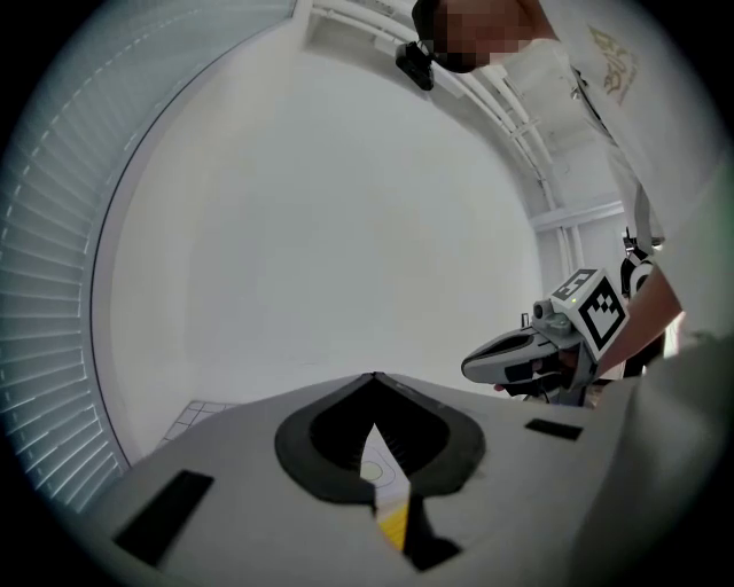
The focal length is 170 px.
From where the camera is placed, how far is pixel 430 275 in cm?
67.8

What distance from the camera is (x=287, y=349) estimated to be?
1.460 feet

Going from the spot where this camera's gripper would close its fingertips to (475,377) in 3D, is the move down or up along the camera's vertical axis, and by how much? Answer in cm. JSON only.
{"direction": "down", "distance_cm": 4.0}

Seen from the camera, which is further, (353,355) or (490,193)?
(490,193)

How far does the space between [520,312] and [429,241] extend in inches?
42.20

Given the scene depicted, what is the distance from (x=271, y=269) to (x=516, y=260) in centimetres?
159.7

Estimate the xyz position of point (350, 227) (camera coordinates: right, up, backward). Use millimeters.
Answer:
(-59, 210, -543)

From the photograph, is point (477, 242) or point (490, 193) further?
point (490, 193)

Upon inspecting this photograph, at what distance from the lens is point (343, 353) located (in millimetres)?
511

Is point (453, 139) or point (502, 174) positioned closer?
point (453, 139)

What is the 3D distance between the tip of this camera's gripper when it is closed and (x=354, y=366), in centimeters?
45.5

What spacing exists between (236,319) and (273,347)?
0.126 metres

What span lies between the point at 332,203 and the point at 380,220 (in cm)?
17.9

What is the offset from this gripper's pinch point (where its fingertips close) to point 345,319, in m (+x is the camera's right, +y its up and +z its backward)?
(-0.077, -0.031, -0.411)

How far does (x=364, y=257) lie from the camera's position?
55.8 cm

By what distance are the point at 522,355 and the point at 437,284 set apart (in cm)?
58.7

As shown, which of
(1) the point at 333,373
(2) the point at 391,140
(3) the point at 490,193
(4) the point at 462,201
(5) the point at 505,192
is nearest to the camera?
(1) the point at 333,373

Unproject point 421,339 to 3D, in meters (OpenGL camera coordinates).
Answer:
(0.205, -0.187, -0.640)

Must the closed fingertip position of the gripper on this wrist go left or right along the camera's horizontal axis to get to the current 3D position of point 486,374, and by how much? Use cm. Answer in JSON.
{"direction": "right", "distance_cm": 11.6}

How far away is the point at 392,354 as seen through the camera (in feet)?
1.911

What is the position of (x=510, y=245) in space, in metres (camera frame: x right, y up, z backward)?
(1.087, 0.350, -1.079)

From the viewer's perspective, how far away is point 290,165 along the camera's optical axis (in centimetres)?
46.4

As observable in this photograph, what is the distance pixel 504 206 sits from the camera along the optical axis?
3.645ft

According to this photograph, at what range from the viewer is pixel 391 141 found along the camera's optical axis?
64.9 cm

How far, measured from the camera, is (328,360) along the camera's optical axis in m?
0.490

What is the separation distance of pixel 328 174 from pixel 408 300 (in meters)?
0.530

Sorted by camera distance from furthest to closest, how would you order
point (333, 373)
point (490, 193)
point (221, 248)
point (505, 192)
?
point (505, 192)
point (490, 193)
point (333, 373)
point (221, 248)
